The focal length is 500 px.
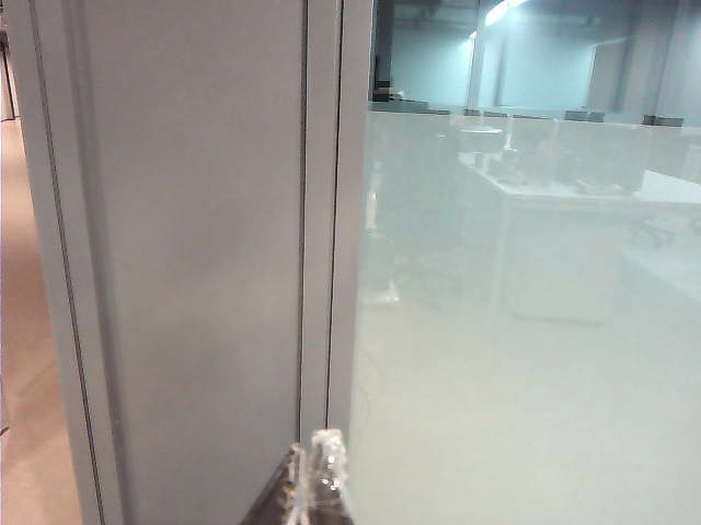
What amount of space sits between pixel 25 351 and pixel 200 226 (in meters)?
2.198

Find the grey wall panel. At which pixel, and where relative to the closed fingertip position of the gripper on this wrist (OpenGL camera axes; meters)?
(185, 251), offset (-0.156, 0.047, -0.384)

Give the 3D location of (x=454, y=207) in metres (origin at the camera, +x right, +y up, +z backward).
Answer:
(0.094, 0.052, -0.480)

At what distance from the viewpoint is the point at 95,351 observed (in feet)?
1.657

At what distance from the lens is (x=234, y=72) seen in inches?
17.02

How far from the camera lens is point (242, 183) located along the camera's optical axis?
0.459 m

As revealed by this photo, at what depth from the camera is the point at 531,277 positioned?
495mm

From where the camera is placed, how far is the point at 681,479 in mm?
543

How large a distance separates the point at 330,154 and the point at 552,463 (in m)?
0.406

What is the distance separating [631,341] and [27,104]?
0.607m

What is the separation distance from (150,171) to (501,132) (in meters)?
0.325

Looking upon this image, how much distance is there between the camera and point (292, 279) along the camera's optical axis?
48.0 centimetres

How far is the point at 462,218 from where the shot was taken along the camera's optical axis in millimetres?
483

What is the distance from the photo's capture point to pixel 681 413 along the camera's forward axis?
52.1cm

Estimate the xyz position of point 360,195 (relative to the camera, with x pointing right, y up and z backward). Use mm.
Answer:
(4, 59, -447)
